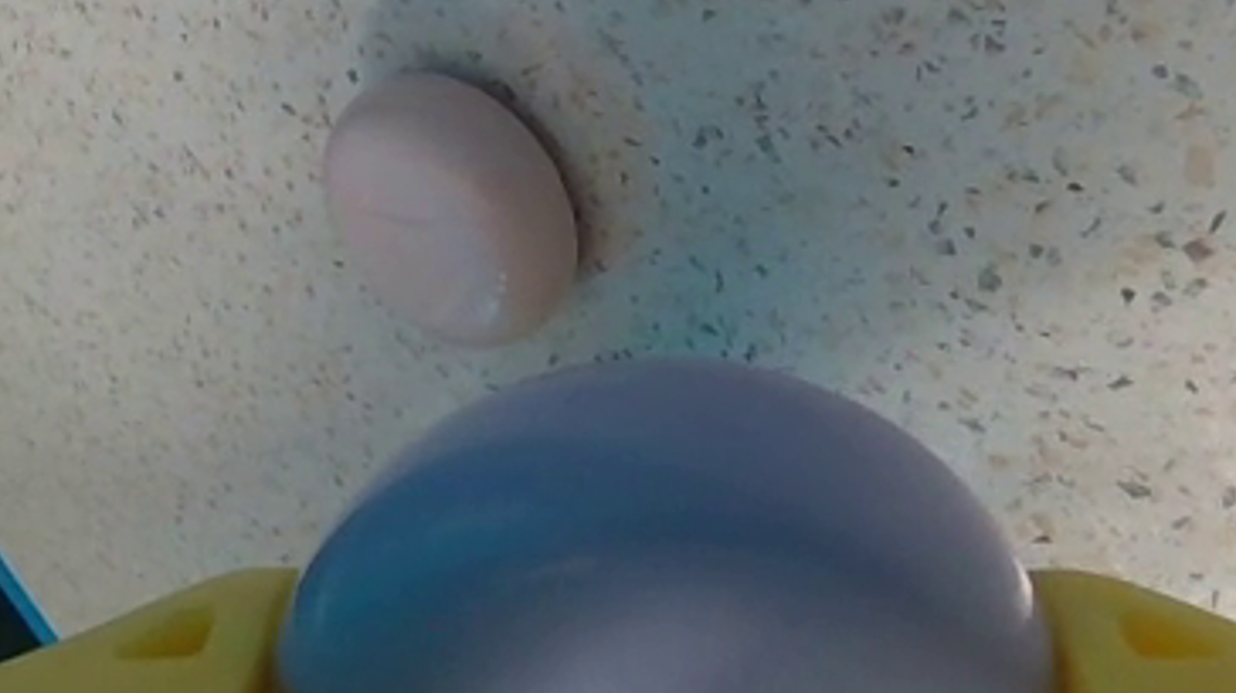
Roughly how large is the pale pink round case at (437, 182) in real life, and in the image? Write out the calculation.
True size ≈ 4.8 cm
Edge pixels: (372, 85), (534, 328)
Apparent size = √((534 - 372)² + (328 - 85)²) = 292 px
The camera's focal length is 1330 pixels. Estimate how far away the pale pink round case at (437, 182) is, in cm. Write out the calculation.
Depth = focal length × true size / apparent size = 1330 × 4.8 / 292 = 21.9 cm
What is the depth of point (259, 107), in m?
0.270
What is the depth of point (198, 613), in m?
0.084
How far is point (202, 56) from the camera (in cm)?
27.3
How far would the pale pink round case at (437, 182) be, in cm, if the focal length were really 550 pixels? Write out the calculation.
Depth = focal length × true size / apparent size = 550 × 4.8 / 292 = 9.0 cm
